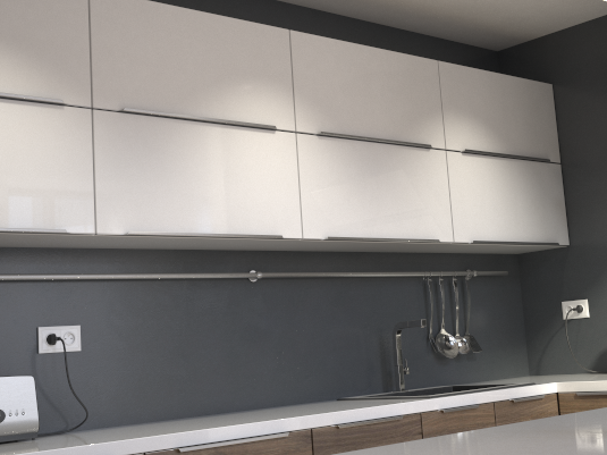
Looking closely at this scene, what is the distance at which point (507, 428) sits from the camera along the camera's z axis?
2205 mm

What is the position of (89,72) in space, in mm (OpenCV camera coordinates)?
(-673, -490, 3205)

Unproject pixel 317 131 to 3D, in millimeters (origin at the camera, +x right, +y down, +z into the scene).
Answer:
(52, -364, 3787)

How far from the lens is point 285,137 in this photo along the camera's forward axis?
368cm

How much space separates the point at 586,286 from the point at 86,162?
2.53 metres

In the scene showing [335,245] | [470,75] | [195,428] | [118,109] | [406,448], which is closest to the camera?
[406,448]

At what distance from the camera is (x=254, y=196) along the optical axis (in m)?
3.56

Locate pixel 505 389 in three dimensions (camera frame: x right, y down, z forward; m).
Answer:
(0.78, 0.62, 3.85)

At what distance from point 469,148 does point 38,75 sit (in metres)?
1.98

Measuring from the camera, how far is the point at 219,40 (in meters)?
3.55

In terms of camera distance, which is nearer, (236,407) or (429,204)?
(236,407)

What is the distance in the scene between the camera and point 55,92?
10.2ft

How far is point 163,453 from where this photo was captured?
2874 mm

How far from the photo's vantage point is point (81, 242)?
3.30 m

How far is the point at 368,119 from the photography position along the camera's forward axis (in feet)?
13.0

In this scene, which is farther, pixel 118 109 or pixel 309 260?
pixel 309 260

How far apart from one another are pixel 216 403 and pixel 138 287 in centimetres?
52

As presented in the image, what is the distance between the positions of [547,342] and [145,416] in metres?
2.14

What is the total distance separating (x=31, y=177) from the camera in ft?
9.96

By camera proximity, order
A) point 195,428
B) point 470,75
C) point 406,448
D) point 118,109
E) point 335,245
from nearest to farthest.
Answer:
point 406,448
point 195,428
point 118,109
point 335,245
point 470,75

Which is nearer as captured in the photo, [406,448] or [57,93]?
[406,448]

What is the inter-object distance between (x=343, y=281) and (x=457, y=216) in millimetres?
560

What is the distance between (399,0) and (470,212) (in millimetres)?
959
